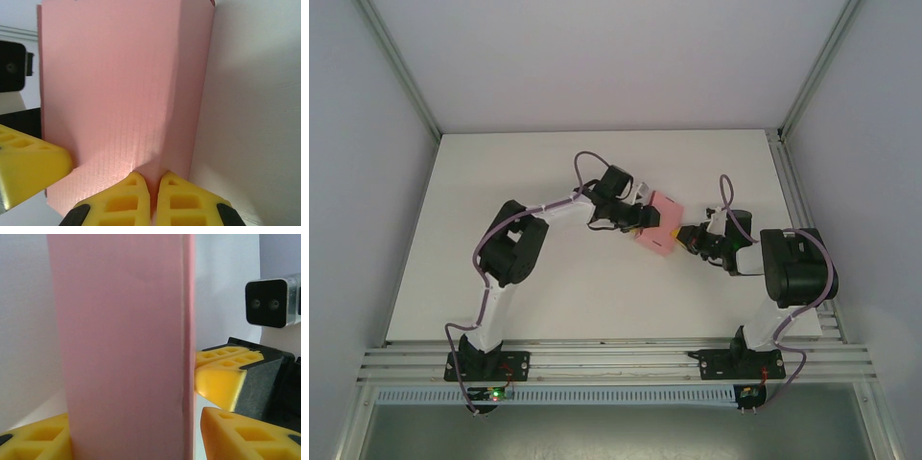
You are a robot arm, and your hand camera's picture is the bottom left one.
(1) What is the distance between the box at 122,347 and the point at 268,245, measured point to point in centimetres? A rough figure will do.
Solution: 51
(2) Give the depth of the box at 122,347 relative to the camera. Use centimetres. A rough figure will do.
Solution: 6
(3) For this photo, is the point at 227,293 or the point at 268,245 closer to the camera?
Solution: point at 227,293
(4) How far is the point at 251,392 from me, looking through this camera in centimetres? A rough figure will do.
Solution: 14
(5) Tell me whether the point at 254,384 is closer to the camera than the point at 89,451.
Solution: nope
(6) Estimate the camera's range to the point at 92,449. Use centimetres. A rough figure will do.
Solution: 6
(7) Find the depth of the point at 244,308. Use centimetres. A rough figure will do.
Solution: 38
